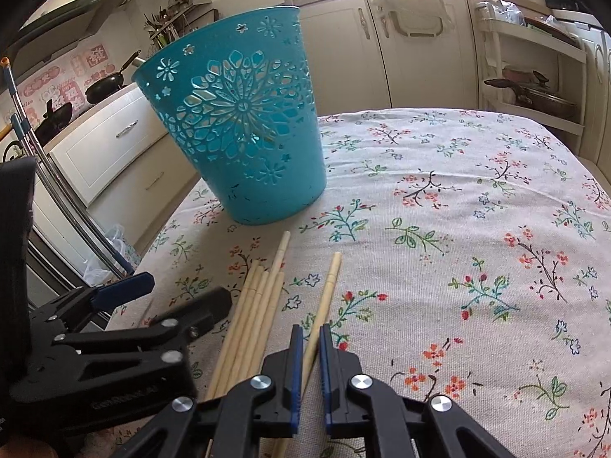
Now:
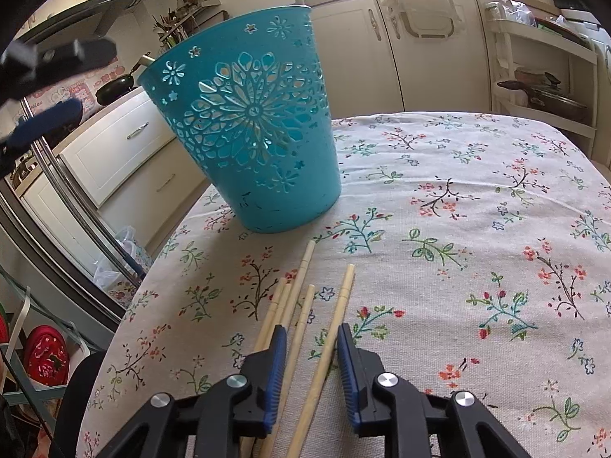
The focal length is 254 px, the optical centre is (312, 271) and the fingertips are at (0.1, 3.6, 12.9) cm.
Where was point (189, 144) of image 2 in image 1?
[180, 138]
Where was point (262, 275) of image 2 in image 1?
[250, 264]
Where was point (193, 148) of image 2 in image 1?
[184, 142]
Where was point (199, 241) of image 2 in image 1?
[188, 234]
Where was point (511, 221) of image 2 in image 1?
[493, 210]
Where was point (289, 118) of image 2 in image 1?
[276, 113]
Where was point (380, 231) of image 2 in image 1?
[364, 220]
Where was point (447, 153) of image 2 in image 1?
[431, 147]
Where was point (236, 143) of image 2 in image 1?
[225, 137]
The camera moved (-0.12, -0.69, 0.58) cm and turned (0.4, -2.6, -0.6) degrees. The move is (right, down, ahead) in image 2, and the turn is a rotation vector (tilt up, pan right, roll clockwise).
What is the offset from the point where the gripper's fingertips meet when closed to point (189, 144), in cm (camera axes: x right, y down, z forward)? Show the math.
Match in image 1: (180, 138)
Lens distortion: too large to triangulate
Depth ≈ 14.0 cm
Right of the camera ≈ -8.2 cm
Down from the camera ≈ -8.5 cm
From the fingertips = (right, down, depth) - fingertips = (-8.2, -8.5, 14.0) - (0.1, 3.6, 12.9) = (-8.3, -12.1, 1.1) cm
Would the fingertips close on that exact spot? no
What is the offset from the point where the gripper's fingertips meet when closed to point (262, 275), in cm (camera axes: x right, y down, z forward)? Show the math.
Match in image 1: (250, 264)
Lens distortion: small
Without the rotation = (250, 264) rotated by (-0.4, 2.6, 0.6) degrees = (262, 265)
Shift in y = 265 - 275 = -10 px
Pixels from centre = 265 - 271 = -6 px
Depth = (focal length · move down - pixels from centre · move ahead) / shift = (254 · (-0.69) - (-6) · 0.58) / (-10) = (-175.26 - (-3.48)) / (-10) = -171.78 / (-10) = 17.2 cm
Right of the camera = (x - centre x) · depth / focal length = (262 - 312) · 17.2 / 254 = -3.4 cm
Down from the camera = (y - centre y) · depth / focal length = (275 - 271) · 17.2 / 254 = 0.3 cm
From the fingertips = (right, down, depth) - fingertips = (-3.4, 0.3, 17.2) - (0.1, 3.6, 12.9) = (-3.5, -3.3, 4.3) cm
Would the fingertips close on that exact spot? no
